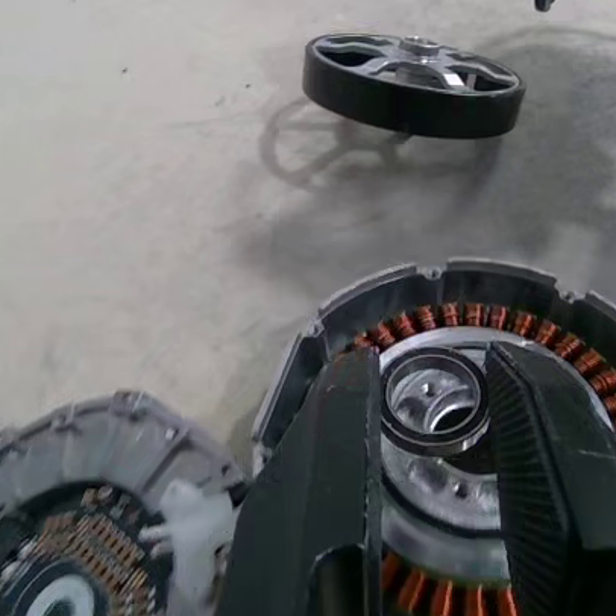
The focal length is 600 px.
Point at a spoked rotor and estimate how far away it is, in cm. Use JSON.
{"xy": [414, 84], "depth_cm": 19.9}
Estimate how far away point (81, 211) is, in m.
0.206
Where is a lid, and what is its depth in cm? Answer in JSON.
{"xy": [44, 586], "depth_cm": 12.2}
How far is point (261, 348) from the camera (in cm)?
17.4
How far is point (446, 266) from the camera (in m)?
0.154
